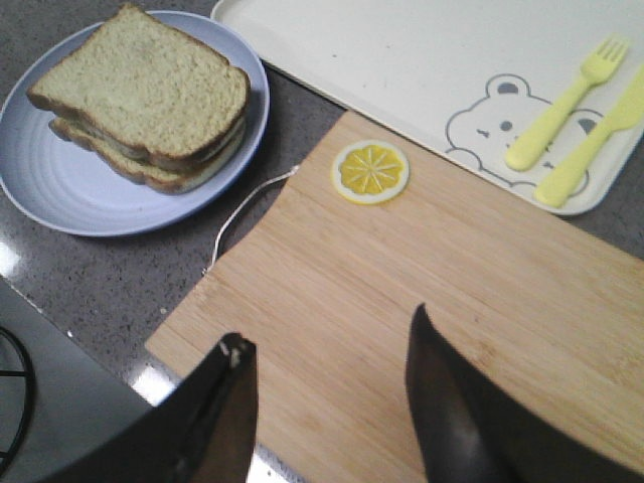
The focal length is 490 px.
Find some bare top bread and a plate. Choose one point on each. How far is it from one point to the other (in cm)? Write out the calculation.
Bare top bread: pixel (159, 93), depth ≈ 37.5 cm
Plate: pixel (56, 181), depth ≈ 41.4 cm
Offset across the image ≈ 11.6 cm
Depth offset = 41.4 - 37.5 = 3.9 cm
Distance = sqrt(offset across the image^2 + depth offset^2) = sqrt(11.6^2 + 3.9^2) = 12.2 cm
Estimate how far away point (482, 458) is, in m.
0.067
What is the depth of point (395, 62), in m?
0.437
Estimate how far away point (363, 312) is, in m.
0.331
